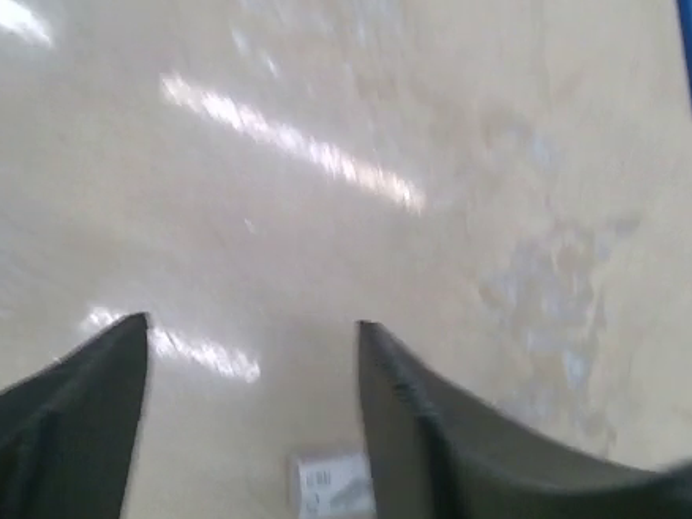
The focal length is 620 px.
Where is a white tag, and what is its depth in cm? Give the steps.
Location: (330, 481)
Opposite edges: (328, 454), (335, 518)
Apparent size = sqrt((335 - 328)^2 + (518 - 454)^2) = 64 px
Physical size ≈ 3.2 cm
Depth = focal length * physical size / apparent size = 620 * 3.2 / 64 = 31.0 cm
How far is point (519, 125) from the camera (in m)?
0.33
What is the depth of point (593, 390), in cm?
37.3
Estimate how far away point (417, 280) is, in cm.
32.5
